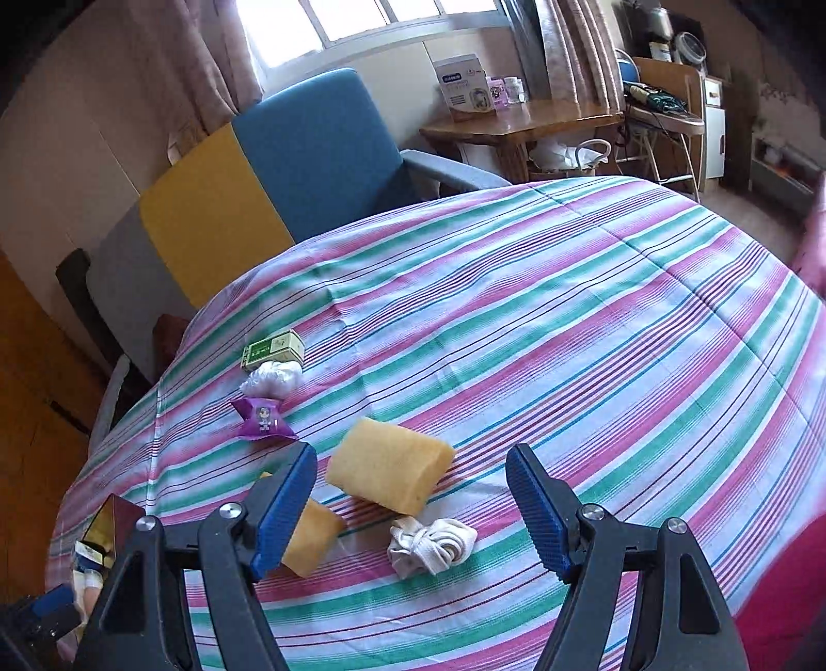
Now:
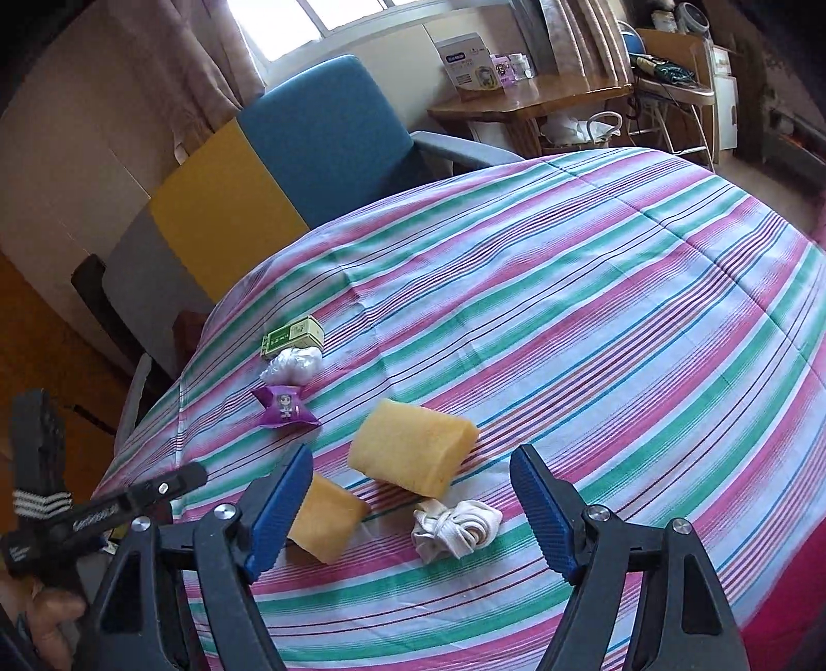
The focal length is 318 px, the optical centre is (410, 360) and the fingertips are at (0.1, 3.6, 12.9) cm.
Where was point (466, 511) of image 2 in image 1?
[442, 529]
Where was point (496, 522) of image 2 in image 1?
[471, 540]
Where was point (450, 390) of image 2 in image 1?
[427, 411]
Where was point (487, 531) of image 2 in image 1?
[462, 549]
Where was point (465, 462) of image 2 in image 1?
[441, 482]
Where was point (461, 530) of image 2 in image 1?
[437, 547]
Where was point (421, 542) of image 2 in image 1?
[397, 558]
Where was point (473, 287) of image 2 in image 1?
[454, 310]
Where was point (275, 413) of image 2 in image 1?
[254, 425]
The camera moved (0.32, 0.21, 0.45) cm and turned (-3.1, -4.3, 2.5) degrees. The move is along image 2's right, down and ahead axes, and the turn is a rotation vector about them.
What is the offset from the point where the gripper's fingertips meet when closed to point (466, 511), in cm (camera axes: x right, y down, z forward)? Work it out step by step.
In image 1: (442, 529)
Lens distortion: too large to triangulate
Depth ≈ 16.4 cm
Right of the camera ≈ 3.2 cm
Down from the camera ≈ 8.6 cm
Offset = (right, down, depth) - fingertips = (3.2, 8.6, 16.4) - (0.1, 3.6, 12.9) = (3.1, 5.0, 3.5) cm
Is that point where the fingertips would close? no
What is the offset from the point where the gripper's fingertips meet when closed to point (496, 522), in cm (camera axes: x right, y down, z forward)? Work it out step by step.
In image 1: (471, 540)
Lens distortion: too large to triangulate
Depth ≈ 15.7 cm
Right of the camera ≈ 4.9 cm
Down from the camera ≈ 9.1 cm
Offset = (right, down, depth) - fingertips = (4.9, 9.1, 15.7) - (0.1, 3.6, 12.9) = (4.8, 5.5, 2.8) cm
Is that point where the fingertips would close? no
